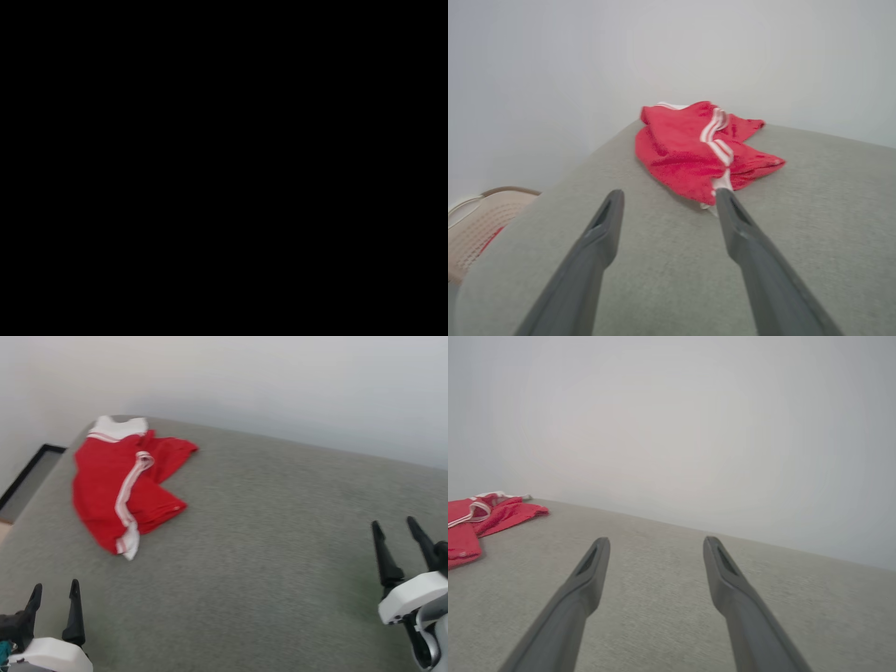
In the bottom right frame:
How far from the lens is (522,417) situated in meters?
0.601

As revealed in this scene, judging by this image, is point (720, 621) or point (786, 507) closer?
point (720, 621)

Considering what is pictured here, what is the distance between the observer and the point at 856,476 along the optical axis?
43.1 cm

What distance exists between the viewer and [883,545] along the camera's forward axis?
463 mm

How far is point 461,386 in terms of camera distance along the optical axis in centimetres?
60.6

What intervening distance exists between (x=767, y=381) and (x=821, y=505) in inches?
10.01

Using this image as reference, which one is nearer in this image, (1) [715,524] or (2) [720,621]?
(2) [720,621]

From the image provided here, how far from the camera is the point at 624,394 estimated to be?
1.630ft

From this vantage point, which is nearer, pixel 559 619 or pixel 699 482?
pixel 559 619

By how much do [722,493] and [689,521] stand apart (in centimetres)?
10.9

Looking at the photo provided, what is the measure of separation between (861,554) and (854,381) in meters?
0.326

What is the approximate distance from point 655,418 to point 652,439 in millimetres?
46

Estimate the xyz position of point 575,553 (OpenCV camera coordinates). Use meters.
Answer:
(-0.147, 0.077, 0.339)

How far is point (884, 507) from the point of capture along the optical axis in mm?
436

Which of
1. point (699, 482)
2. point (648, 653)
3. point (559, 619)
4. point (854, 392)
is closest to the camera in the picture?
point (559, 619)

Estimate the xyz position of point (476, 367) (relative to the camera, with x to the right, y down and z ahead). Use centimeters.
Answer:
(-54.6, -38.6, 57.4)

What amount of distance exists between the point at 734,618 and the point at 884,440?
1.586 feet

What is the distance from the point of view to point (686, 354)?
0.433 meters

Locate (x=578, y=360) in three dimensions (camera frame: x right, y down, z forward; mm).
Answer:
(-211, -324, 495)

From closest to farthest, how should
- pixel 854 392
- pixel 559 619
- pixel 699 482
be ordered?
pixel 559 619 → pixel 854 392 → pixel 699 482

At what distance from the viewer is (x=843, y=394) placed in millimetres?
390

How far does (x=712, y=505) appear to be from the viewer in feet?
1.771

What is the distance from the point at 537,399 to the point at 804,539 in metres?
0.719
